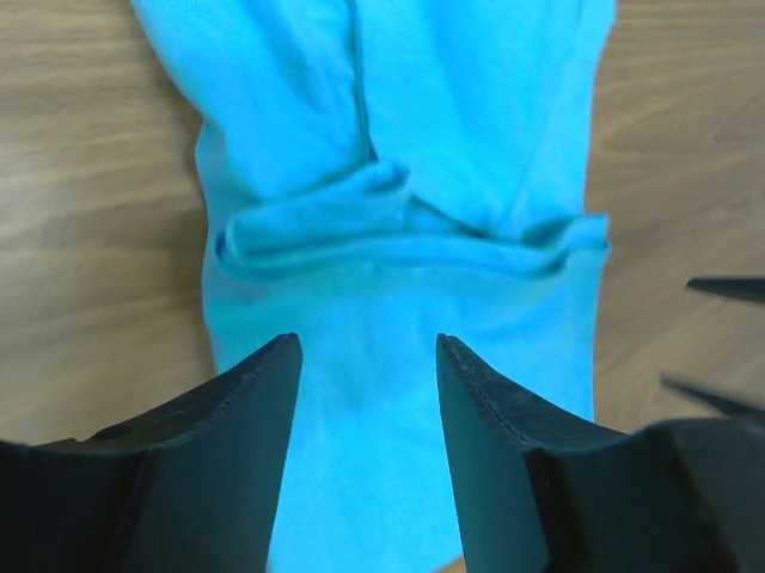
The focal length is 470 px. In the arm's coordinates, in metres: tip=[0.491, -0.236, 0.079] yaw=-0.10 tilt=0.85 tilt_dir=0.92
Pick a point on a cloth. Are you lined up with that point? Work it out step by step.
Cloth: pixel (395, 146)
Going straight down, the gripper lands at: (307, 311)
Error right in the image ~ 0.038 m
Error up in the image ~ 0.066 m
Image right, in the arm's axes = (cos(yaw), sin(yaw)) = (cos(-0.10), sin(-0.10)) = (0.995, -0.100)
Image up, in the arm's axes = (-sin(yaw), cos(yaw)) = (0.100, 0.995)
Move = error right * image right + error up * image up = 0.038 * (0.995, -0.100) + 0.066 * (0.100, 0.995) = (0.044, 0.062) m
New position = tip + move = (0.491, -0.236) + (0.044, 0.062) = (0.535, -0.174) m
Distance to move = sqrt(0.044**2 + 0.062**2) = 0.076 m
Lined up (within 0.02 m)? 0.076 >= 0.02, so no
